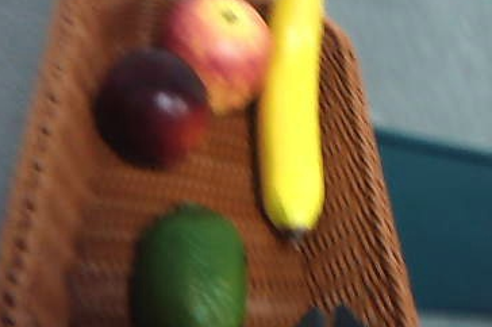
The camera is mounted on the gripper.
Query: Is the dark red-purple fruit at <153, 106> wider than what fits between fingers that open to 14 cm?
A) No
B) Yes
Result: A
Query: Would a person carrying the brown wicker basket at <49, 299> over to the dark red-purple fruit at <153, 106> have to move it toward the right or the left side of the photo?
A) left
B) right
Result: B
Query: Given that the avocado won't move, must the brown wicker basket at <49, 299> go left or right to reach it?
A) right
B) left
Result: A
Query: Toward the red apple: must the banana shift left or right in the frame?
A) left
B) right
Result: A
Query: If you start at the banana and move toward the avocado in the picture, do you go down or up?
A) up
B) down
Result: B
